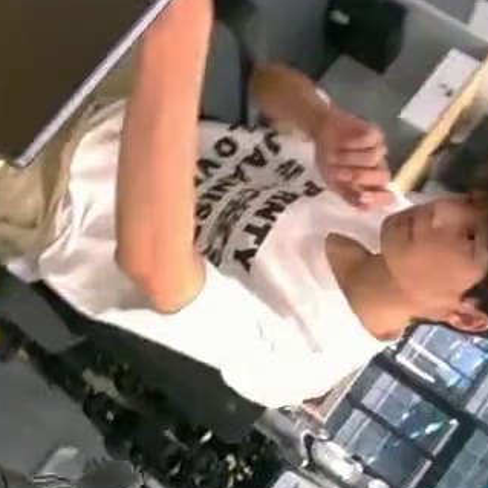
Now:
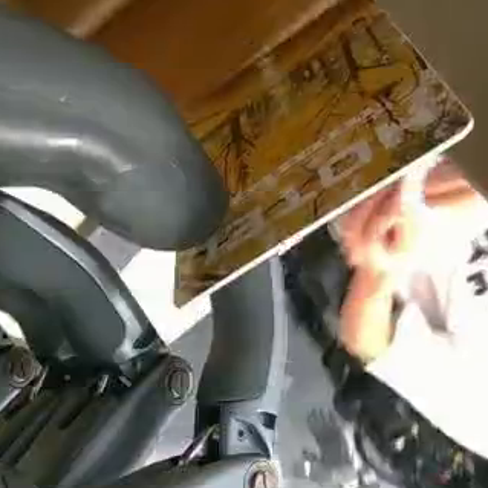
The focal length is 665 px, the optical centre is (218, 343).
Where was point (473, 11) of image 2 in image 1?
out of view
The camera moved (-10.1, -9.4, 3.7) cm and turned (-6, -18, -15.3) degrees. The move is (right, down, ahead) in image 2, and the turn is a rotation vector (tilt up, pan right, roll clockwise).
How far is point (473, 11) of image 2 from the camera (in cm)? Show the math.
In image 1: out of view, so can't triangulate
Depth ≈ 26.3 cm
